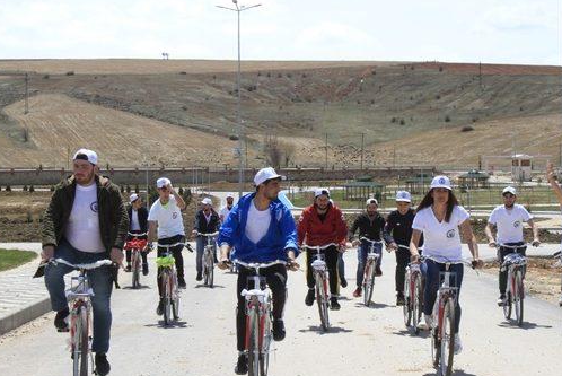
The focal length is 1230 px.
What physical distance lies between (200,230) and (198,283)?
1289 millimetres

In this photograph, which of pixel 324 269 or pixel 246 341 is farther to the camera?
pixel 324 269

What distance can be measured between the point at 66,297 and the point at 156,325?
538 centimetres

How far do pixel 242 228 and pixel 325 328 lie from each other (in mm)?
4682

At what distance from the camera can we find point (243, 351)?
33.7 feet

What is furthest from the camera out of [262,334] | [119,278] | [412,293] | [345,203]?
[345,203]

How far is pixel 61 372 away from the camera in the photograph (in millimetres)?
11423

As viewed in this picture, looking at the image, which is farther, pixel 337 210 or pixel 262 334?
pixel 337 210

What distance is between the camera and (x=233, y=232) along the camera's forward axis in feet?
34.7

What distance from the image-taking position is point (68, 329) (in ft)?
34.0

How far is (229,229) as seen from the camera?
10573 millimetres

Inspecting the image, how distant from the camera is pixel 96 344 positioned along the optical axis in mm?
10484

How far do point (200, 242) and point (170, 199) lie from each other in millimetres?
6039

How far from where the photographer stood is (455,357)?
40.4 feet

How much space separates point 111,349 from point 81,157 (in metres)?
3.45

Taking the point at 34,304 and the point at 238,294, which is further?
the point at 34,304

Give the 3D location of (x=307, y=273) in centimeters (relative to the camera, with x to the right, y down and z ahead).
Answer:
(35, 114, 1629)

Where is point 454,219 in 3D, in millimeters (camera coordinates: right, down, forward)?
(1612, 294, 11411)

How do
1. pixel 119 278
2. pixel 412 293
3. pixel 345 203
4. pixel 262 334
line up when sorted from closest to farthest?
pixel 262 334
pixel 412 293
pixel 119 278
pixel 345 203

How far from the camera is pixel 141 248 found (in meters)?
22.7

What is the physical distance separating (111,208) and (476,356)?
429 centimetres

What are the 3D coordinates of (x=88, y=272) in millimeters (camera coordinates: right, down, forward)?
(-1631, 718, 10427)

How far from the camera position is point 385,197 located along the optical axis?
6981 centimetres
